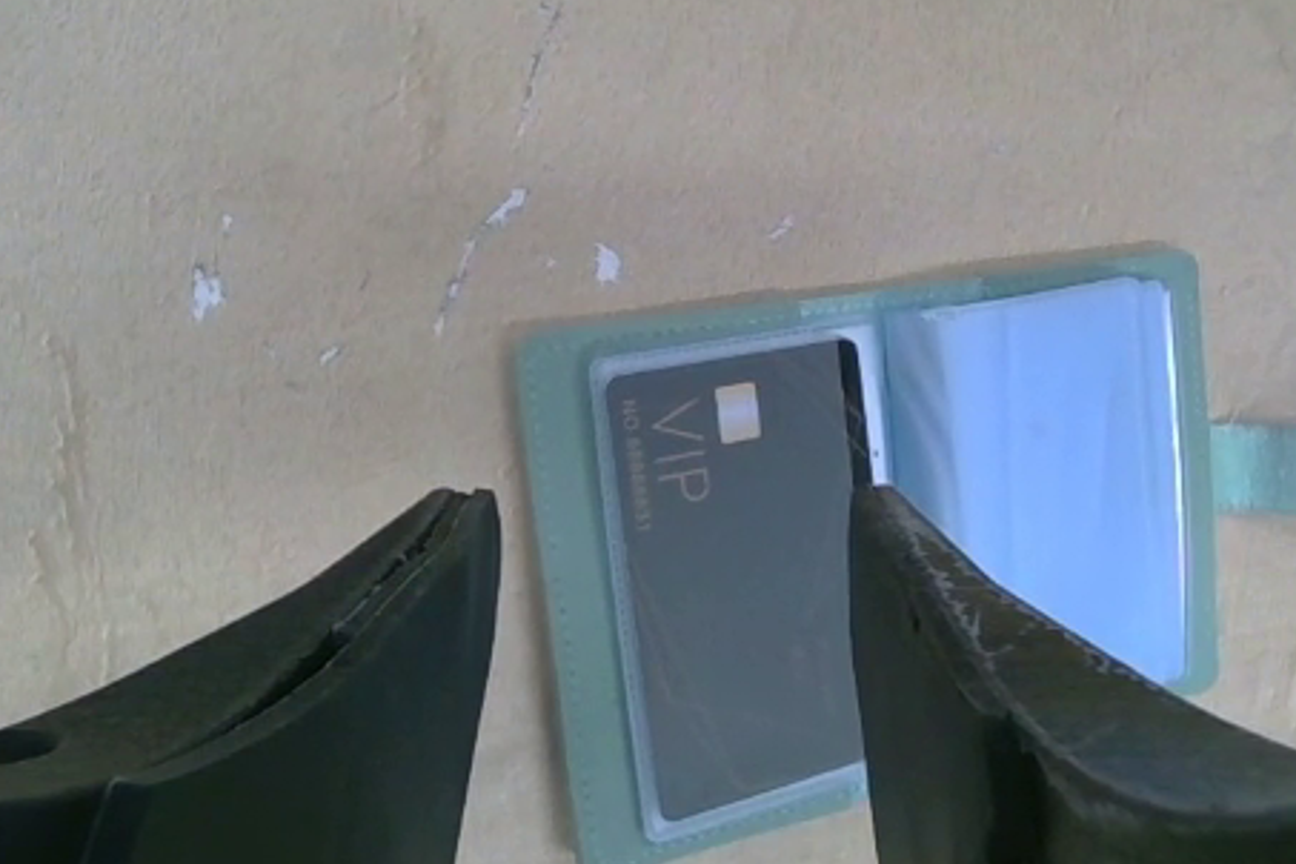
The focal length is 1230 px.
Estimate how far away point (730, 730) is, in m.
0.238
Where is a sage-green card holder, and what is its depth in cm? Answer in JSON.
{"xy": [988, 390], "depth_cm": 25.1}
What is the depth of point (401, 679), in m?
0.102
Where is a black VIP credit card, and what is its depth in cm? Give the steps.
Location: (736, 427)
Edge pixels: (729, 355), (774, 788)
Size in pixels = √((774 − 729)² + (788 − 355)²) = 435 px
Actual size ≈ 8.6 cm
Distance from the camera = focal length × actual size / size in pixels = 1230 × 8.6 / 435 = 24.3 cm
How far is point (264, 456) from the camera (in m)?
0.212
